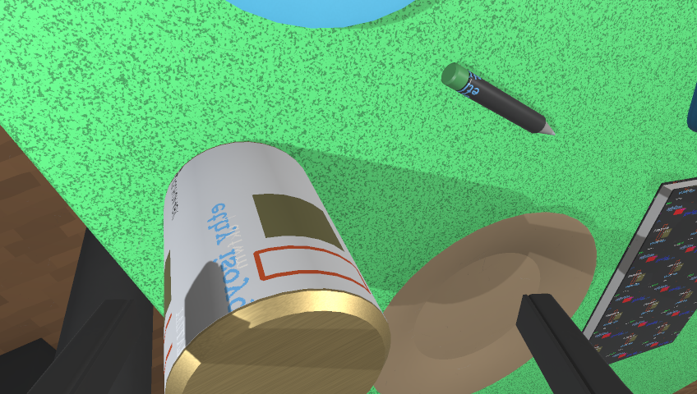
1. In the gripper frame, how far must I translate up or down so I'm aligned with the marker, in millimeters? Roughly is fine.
24 millimeters up.
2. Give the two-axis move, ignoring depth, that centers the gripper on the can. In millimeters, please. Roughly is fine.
Translate 20 millimeters to the left and 1 millimeter up.
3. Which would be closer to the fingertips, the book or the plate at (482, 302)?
The plate is the closer one.
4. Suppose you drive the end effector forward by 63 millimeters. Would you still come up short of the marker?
Yes.
